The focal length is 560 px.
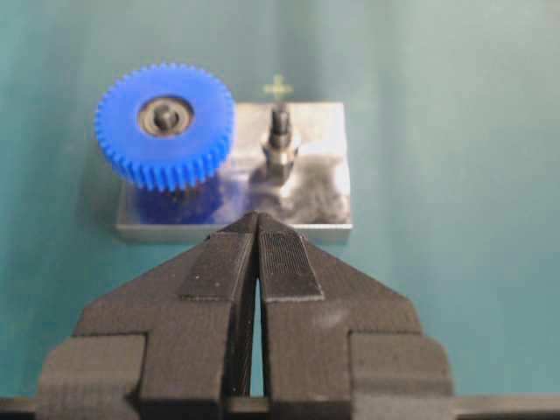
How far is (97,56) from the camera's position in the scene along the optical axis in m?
0.455

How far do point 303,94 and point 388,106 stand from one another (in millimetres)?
66

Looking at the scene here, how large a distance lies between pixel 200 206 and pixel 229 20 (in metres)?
0.194

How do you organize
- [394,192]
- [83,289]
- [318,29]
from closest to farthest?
[83,289], [394,192], [318,29]

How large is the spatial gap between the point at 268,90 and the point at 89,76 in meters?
0.144

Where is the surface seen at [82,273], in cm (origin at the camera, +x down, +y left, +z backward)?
(4.4, 12.2, -36.3)

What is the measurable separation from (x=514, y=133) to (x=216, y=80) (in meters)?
0.225

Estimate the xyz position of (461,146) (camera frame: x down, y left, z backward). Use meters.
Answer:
(-0.044, -0.139, -0.405)

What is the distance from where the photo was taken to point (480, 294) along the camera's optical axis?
1.150 feet

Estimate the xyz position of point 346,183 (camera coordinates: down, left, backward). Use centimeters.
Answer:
(-1.5, -5.0, -36.7)

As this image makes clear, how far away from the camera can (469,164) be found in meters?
0.397

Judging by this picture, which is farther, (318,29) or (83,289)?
(318,29)

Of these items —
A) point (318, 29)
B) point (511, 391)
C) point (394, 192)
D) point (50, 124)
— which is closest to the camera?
point (511, 391)

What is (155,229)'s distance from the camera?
0.357 m

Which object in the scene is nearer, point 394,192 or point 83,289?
point 83,289

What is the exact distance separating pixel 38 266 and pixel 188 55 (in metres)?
0.204

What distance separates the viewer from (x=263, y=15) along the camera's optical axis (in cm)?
47.5

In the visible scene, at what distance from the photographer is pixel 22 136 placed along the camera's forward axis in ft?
1.369

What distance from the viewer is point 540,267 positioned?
359 millimetres

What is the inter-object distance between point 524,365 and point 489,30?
0.277 meters

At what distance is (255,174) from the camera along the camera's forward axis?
371 mm

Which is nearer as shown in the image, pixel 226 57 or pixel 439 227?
pixel 439 227

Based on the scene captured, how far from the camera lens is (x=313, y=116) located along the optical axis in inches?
15.44
